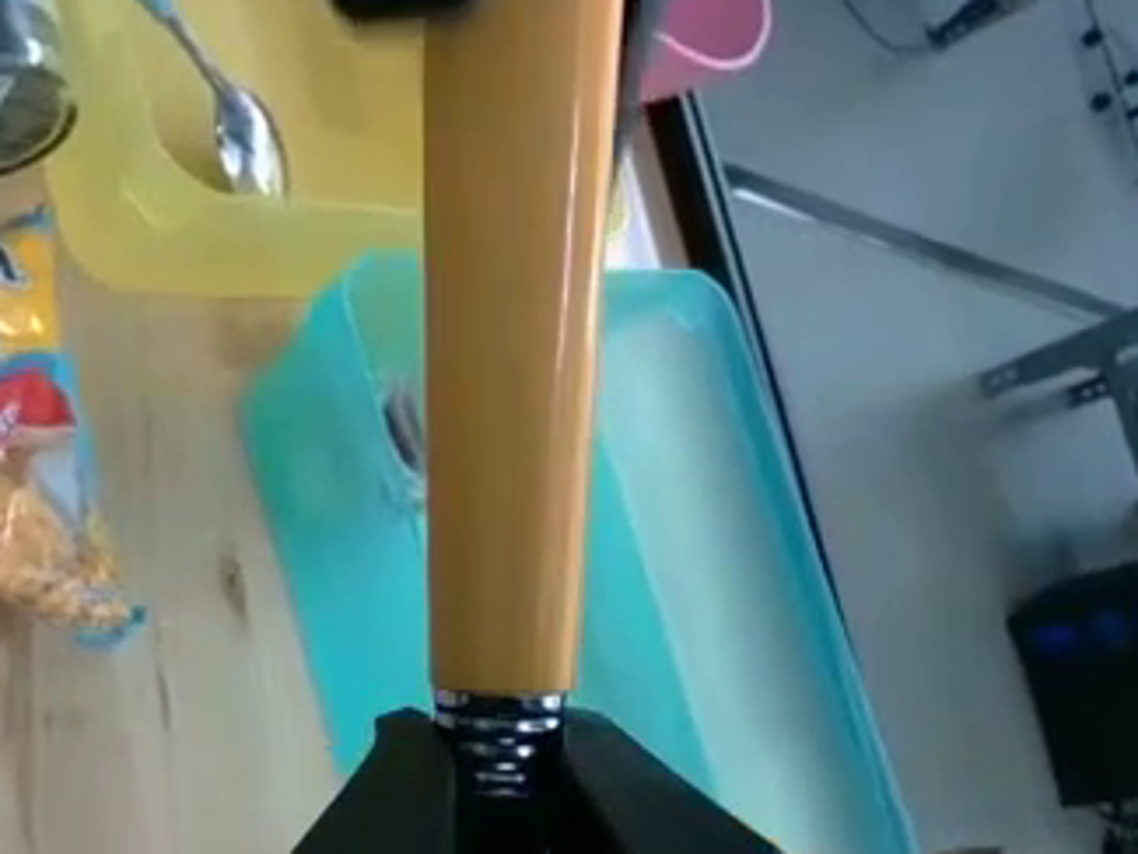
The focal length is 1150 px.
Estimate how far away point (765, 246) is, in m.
2.474
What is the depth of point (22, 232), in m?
0.274
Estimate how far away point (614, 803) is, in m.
0.088
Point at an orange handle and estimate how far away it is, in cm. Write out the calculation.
Location: (523, 64)
Edges: (427, 321), (598, 332)
Span in pixels = sqrt((598 - 427)**2 + (332 - 321)**2) = 171 px
Physical span ~ 1.5 cm
Depth = focal length * physical span / span in pixels = 1150 * 1.5 / 171 = 10.1 cm
